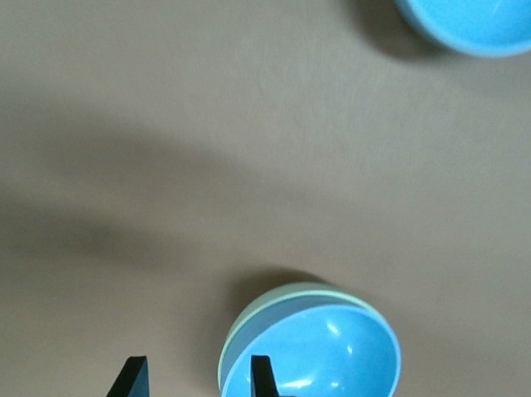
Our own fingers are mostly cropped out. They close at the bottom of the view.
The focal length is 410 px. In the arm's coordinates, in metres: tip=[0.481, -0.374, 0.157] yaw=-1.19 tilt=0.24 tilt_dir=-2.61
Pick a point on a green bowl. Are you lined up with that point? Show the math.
Green bowl: at (254, 320)
Going straight down, the gripper lands at: (203, 239)
Error right in the image ≈ 0.034 m
Error up in the image ≈ -0.036 m
Image right, in the arm's axes = (cos(yaw), sin(yaw)) = (cos(-1.19), sin(-1.19)) = (0.372, -0.928)
Image up, in the arm's axes = (-sin(yaw), cos(yaw)) = (0.928, 0.372)
Move = error right × image right + error up × image up = 0.034 × (0.372, -0.928) + (-0.036) × (0.928, 0.372) = (-0.021, -0.045) m
Goal = tip + move = (0.481, -0.374) + (-0.021, -0.045) = (0.460, -0.419) m
Length of the move = √((-0.021)² + (-0.045)²) = 0.050 m
Lined up (within 0.02 m)? 0.050 ≥ 0.02, so no
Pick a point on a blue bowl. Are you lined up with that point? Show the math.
Blue bowl: at (318, 372)
Going straight down, the gripper lands at: (203, 239)
Error right in the image ≈ 0.089 m
Error up in the image ≈ -0.108 m
Image right, in the arm's axes = (cos(yaw), sin(yaw)) = (cos(-1.19), sin(-1.19)) = (0.372, -0.928)
Image up, in the arm's axes = (-sin(yaw), cos(yaw)) = (0.928, 0.372)
Move = error right × image right + error up × image up = 0.089 × (0.372, -0.928) + (-0.108) × (0.928, 0.372) = (-0.067, -0.123) m
Goal = tip + move = (0.481, -0.374) + (-0.067, -0.123) = (0.414, -0.497) m
Length of the move = √((-0.067)² + (-0.123)²) = 0.140 m
Lined up (within 0.02 m)? 0.140 ≥ 0.02, so no
